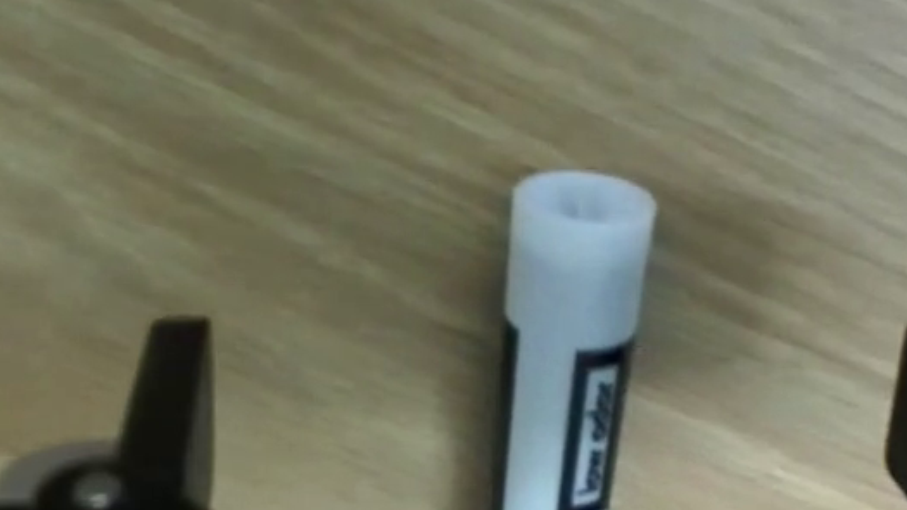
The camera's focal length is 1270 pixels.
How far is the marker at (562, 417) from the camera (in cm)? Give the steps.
True size ≈ 1.5 cm
Endpoints: (503, 413), (620, 421)
Size in the image = √((620 − 503)² + (421 − 413)²) = 117 px
Distance = focal length × true size / size in the image = 1270 × 1.5 / 117 = 16.3 cm
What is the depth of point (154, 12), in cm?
16.3
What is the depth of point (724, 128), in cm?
17.1
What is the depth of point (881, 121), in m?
0.17
